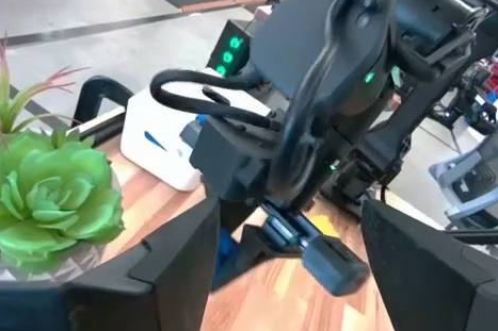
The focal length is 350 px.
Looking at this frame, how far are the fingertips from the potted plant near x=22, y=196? 18.6 cm
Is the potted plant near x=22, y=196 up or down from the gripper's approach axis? down
